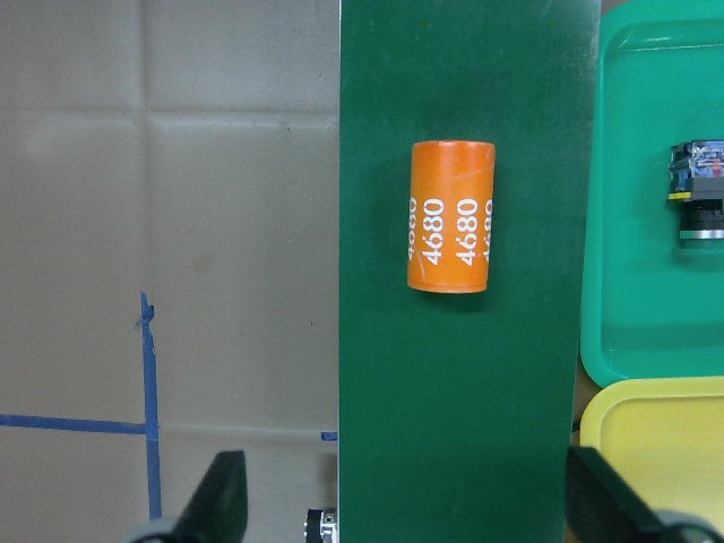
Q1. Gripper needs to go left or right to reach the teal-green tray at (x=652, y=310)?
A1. Right.

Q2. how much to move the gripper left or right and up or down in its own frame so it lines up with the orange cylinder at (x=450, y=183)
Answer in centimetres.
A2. Right: 3.5 cm, up: 9.5 cm.

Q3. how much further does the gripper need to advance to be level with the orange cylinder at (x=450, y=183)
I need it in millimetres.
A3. 134 mm.

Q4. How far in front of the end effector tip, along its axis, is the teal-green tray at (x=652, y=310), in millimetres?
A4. 225 mm.

